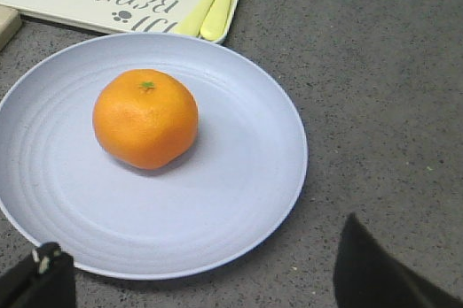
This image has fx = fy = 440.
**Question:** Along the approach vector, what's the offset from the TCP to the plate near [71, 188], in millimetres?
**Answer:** 185

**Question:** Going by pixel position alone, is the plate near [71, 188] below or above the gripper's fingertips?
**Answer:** Above.

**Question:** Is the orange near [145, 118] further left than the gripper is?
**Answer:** Yes.

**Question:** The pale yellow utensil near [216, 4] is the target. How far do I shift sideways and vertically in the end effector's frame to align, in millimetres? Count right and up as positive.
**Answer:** 19, 54

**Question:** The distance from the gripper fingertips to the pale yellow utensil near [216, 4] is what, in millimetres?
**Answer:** 386

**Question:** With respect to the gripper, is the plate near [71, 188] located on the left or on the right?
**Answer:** left

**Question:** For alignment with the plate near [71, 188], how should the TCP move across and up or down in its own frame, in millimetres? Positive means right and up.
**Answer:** -92, -65

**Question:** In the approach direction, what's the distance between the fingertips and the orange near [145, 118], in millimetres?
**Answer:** 180

